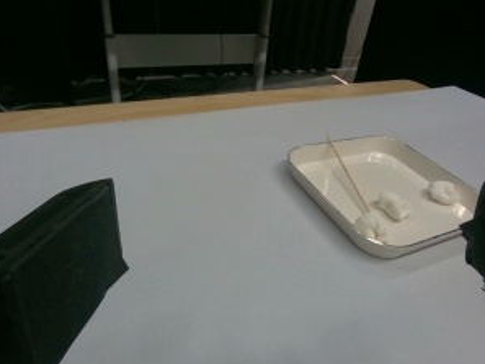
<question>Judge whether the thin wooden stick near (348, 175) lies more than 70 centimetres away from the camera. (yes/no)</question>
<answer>No</answer>
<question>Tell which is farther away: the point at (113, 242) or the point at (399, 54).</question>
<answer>The point at (399, 54)</answer>
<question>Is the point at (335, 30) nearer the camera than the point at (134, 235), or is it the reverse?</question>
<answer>The point at (134, 235)</answer>
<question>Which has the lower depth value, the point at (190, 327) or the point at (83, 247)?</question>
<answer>The point at (83, 247)</answer>
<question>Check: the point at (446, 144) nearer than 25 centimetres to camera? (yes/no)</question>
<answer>No</answer>
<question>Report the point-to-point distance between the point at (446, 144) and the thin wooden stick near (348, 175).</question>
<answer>18.5 centimetres</answer>
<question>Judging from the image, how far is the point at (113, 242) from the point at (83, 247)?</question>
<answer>1.1 centimetres</answer>
